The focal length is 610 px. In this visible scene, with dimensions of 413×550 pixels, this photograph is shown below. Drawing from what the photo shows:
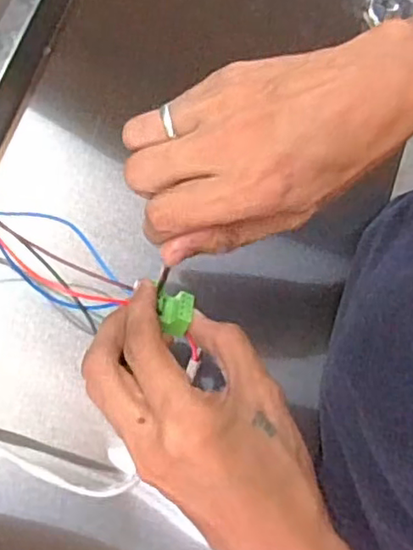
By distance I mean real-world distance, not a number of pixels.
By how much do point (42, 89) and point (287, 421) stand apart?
1.039 feet

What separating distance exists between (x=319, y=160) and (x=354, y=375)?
0.692 ft

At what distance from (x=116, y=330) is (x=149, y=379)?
0.04 m

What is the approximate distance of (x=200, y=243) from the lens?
0.30 metres

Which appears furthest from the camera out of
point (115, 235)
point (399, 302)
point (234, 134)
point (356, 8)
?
point (356, 8)

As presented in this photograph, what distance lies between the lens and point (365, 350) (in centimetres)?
43.7

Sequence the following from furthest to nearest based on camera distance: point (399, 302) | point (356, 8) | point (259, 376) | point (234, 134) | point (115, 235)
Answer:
point (356, 8)
point (115, 235)
point (399, 302)
point (259, 376)
point (234, 134)

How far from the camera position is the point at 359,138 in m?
0.29

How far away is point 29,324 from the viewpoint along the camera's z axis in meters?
0.45

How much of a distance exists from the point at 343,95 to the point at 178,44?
0.27m

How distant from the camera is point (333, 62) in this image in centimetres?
29.4

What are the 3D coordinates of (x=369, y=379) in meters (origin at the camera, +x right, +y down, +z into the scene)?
(0.108, 0.069, 0.428)

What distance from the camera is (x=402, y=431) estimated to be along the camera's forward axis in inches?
15.48

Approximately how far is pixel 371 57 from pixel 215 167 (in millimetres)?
97

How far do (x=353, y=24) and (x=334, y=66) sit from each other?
326mm

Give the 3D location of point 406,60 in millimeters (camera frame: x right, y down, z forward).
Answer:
(97, -104, 296)

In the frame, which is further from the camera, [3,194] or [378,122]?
[3,194]

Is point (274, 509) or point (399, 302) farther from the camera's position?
point (399, 302)

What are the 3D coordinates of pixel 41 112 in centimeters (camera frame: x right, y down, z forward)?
(-12.9, -12.8, 46.3)

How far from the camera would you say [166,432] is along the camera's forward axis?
0.27 metres

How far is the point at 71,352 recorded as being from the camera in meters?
0.45

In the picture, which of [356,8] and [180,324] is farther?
[356,8]

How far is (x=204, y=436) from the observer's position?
27.4 cm
